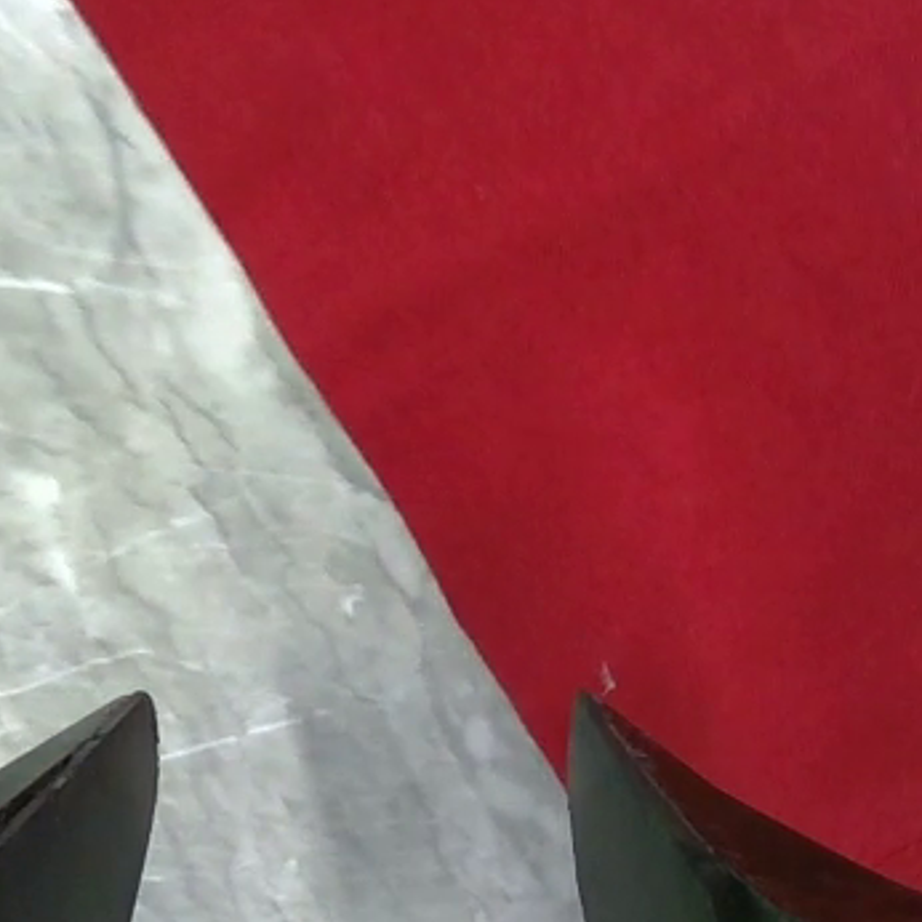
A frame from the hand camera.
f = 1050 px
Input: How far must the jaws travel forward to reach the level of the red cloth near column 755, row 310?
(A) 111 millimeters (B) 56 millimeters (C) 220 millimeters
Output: B
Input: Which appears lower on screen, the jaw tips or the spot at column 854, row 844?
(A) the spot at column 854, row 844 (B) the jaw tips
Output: A
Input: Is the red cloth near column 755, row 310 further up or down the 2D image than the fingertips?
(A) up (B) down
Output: A
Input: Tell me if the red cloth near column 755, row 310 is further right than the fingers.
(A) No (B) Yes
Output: B
